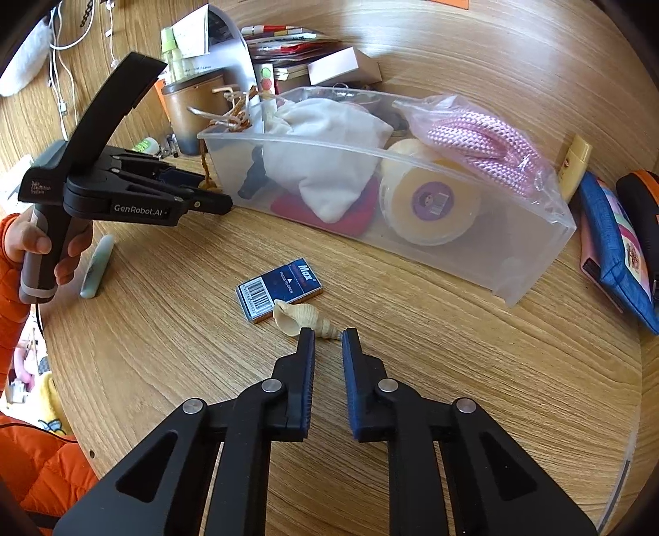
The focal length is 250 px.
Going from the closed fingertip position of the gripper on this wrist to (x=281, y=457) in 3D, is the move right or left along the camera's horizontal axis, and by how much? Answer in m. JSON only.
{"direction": "left", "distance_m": 0.022}

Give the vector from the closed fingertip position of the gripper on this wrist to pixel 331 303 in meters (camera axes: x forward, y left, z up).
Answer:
(0.023, -0.003, 0.019)

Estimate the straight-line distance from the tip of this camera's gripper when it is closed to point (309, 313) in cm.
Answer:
1.9

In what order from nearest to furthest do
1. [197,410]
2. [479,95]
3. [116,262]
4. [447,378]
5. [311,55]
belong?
[197,410]
[447,378]
[116,262]
[479,95]
[311,55]

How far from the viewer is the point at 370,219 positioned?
0.517ft

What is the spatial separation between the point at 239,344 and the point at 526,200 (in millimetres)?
172

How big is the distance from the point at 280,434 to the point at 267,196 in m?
0.166

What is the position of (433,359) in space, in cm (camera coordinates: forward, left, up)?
(12.7, -6.0, -4.7)

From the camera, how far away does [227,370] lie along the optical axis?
0.127m

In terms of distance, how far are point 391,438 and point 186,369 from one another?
0.120m

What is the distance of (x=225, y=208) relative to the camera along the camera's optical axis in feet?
0.670

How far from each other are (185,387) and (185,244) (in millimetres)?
121

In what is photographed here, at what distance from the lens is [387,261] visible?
0.559 ft

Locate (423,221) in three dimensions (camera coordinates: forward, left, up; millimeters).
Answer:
(138, -57, 30)

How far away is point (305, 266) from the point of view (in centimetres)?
16.1

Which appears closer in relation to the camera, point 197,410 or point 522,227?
point 197,410

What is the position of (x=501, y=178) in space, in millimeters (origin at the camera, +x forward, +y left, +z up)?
(89, -80, 44)

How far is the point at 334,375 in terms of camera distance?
0.411ft

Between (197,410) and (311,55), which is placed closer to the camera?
(197,410)

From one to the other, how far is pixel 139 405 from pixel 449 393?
0.591ft

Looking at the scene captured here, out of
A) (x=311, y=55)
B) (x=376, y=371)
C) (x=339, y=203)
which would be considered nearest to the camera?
(x=376, y=371)

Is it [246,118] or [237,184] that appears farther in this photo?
[237,184]

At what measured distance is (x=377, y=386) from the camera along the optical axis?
0.076m

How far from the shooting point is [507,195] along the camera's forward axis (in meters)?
0.095

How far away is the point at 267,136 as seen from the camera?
0.139m

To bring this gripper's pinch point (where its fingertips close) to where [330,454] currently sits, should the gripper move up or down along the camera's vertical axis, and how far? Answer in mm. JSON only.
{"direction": "down", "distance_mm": 49}
